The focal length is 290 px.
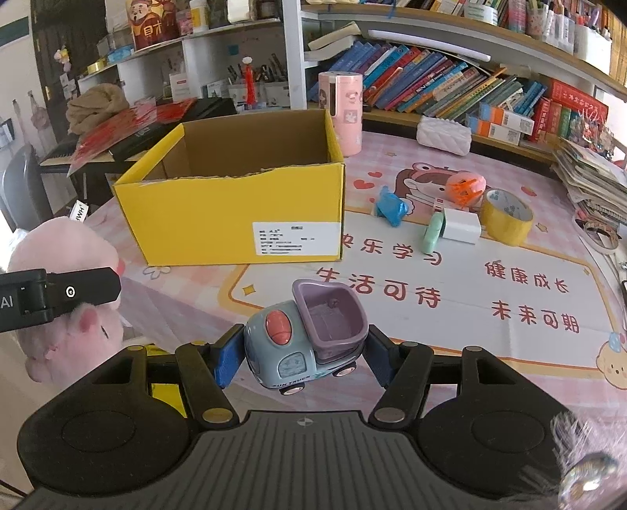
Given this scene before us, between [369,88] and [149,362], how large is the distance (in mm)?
781

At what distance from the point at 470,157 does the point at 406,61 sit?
290 millimetres

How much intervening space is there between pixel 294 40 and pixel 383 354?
0.73 m

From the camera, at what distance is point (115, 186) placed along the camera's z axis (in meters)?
0.25

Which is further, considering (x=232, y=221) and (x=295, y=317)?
(x=232, y=221)

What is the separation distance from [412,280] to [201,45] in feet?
3.27

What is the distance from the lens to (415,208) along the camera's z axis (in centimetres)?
39.7

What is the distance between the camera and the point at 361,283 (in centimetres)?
29.8

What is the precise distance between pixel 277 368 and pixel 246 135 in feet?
1.31

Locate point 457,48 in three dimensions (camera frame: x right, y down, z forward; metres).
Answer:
(0.367, -0.504, 0.486)

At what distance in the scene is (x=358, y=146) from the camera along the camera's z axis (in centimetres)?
53.7

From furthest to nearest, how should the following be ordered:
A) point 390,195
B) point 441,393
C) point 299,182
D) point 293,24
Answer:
1. point 293,24
2. point 390,195
3. point 299,182
4. point 441,393

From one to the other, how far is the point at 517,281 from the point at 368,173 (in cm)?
30.2

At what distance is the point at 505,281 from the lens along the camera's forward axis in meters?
0.29

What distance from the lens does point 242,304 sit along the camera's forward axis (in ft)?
0.93

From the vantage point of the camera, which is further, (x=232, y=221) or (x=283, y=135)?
(x=283, y=135)

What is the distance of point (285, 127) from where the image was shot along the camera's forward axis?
16.24 inches

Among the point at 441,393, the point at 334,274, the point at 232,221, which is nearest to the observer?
the point at 441,393

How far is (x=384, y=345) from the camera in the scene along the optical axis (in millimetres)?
104

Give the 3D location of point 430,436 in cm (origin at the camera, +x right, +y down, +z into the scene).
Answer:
(2.6, 3.5, 4.7)

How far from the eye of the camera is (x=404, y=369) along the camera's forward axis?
0.252ft

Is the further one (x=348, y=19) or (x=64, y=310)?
(x=348, y=19)

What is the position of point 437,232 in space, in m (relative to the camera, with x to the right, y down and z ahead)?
(0.158, -0.034, 0.319)
